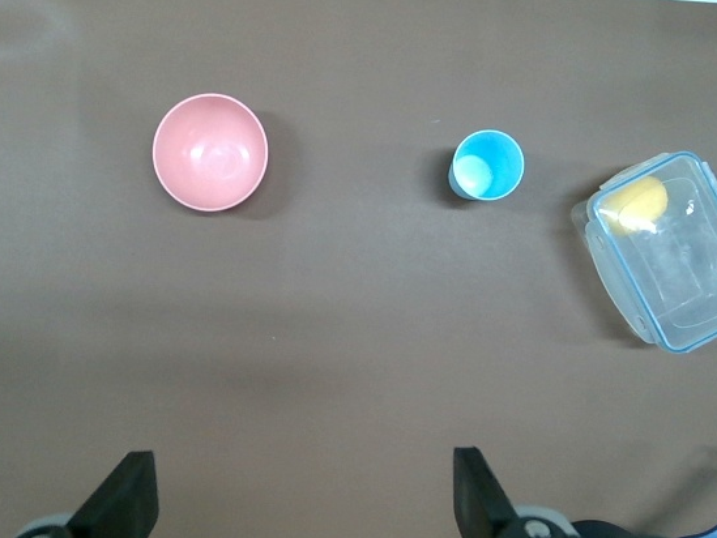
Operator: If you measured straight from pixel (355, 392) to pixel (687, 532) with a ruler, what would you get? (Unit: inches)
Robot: About 17.8 inches, straight-line.
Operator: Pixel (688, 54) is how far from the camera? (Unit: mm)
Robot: It's about 625 millimetres away.
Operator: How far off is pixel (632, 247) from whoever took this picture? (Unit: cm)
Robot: Depth: 56.6 centimetres.
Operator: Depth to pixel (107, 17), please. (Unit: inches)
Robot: That's 24.2 inches.
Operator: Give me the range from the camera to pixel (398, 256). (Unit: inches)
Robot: I'd estimate 24.7 inches.
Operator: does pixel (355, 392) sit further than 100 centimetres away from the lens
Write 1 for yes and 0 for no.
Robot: 0
